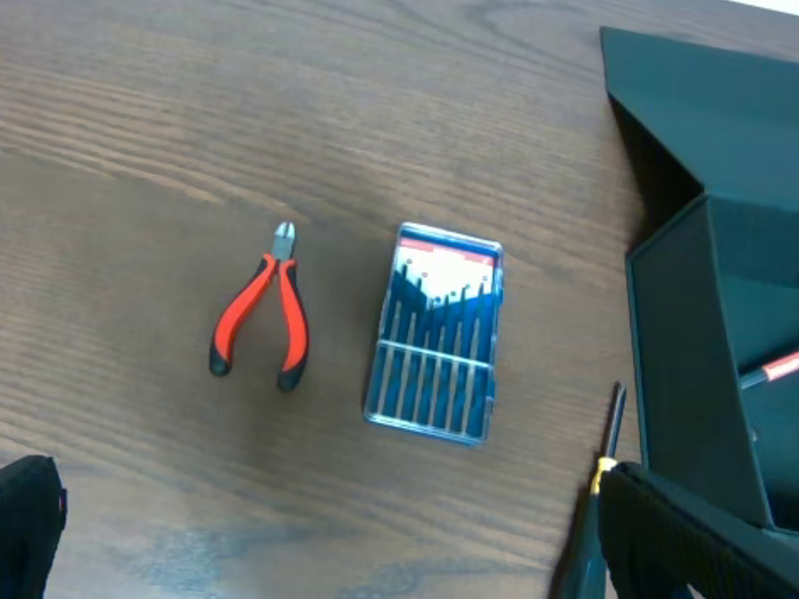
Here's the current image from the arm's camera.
Q1. If a cloth is pulled across the picture starting from the left edge, which gets covered first: the black-handled screwdriver @ column 586, row 566 or the pliers @ column 278, row 261?
A1. The pliers.

Q2. In the camera image, is it false that the black-handled screwdriver @ column 586, row 566 isn't on the pliers @ column 278, row 261's right?
A2. Yes.

